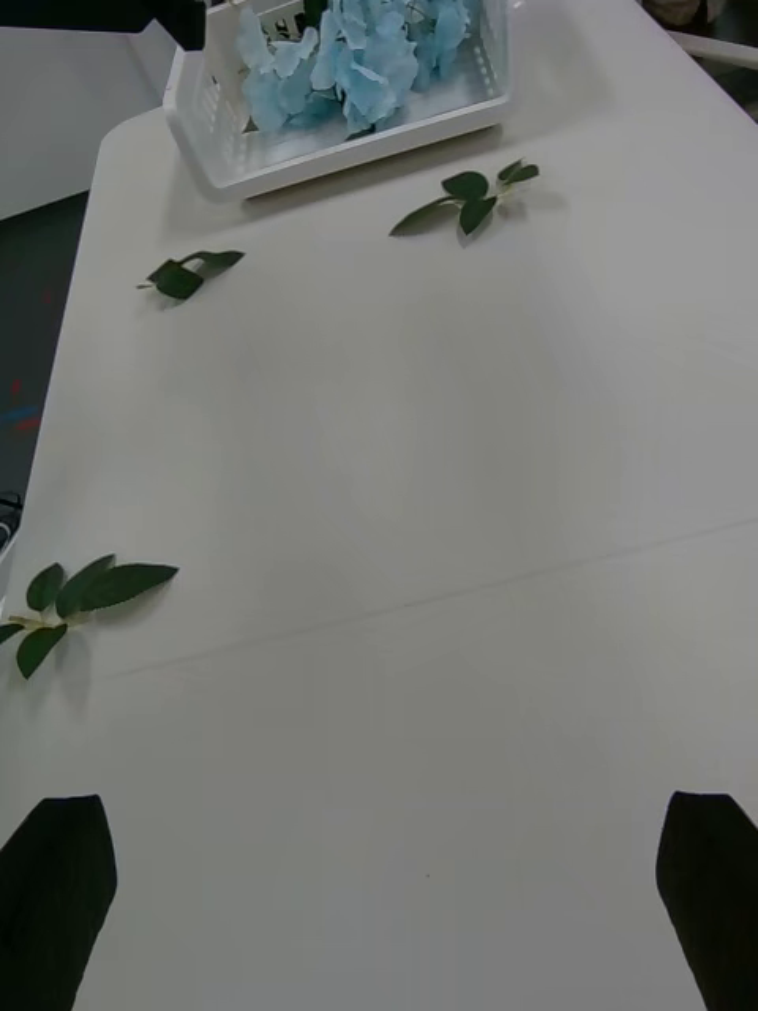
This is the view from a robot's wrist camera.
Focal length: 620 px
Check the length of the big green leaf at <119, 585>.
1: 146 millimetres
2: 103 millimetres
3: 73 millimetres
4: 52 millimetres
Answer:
3
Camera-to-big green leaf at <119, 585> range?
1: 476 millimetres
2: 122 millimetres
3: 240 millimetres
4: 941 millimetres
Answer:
1
